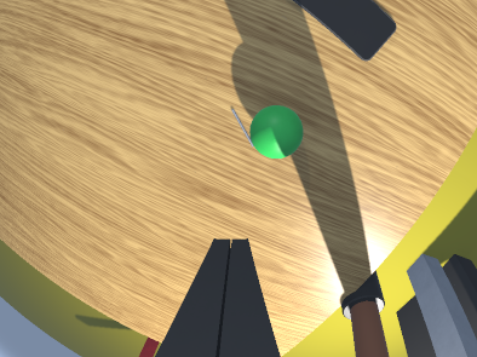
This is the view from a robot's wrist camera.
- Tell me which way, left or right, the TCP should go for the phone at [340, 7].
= right
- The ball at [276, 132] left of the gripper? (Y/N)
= N.
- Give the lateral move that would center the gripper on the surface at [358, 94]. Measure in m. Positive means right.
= 0.152
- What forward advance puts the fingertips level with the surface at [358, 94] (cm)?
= 24.4
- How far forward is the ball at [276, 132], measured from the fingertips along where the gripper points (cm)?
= 19.9
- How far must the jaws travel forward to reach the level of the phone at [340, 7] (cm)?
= 22.6
